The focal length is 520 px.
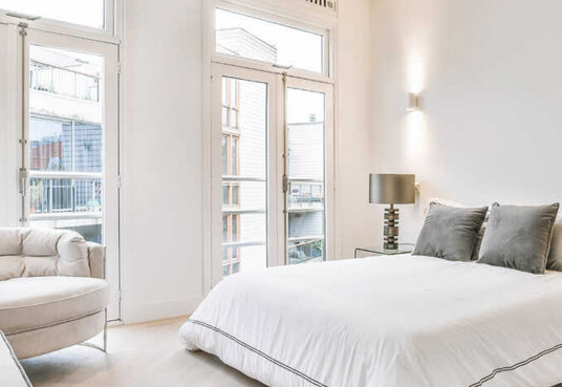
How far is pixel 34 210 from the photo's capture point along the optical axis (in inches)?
153

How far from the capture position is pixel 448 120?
4411 millimetres

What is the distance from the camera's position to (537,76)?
3.65m

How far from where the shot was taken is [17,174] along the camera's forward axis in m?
3.79

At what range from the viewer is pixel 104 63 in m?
4.08

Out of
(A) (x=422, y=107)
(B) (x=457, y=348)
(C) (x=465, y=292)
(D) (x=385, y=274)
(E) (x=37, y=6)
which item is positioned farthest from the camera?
(A) (x=422, y=107)

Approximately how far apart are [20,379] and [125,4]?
3.32 meters

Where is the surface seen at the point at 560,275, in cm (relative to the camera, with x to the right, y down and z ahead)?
(169, 50, 289)

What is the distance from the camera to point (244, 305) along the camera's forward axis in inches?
116

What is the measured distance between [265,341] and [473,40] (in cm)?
305

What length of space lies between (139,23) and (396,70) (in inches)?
91.8

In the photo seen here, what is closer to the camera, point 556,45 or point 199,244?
point 556,45

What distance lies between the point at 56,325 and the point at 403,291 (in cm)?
186

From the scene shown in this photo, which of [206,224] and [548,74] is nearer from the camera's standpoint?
[548,74]

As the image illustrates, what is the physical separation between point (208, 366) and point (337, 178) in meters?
2.54

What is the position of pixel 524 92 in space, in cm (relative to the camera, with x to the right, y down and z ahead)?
(188, -78, 374)

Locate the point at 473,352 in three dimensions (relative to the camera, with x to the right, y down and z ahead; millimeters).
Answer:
(817, 678, 2093)

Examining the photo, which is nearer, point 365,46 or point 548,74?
point 548,74

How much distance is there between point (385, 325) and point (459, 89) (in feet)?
9.37

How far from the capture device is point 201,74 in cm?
446

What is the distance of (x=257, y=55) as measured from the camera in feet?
15.8

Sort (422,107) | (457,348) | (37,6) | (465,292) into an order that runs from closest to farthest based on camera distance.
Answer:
(457,348) → (465,292) → (37,6) → (422,107)

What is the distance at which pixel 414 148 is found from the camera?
4791 mm
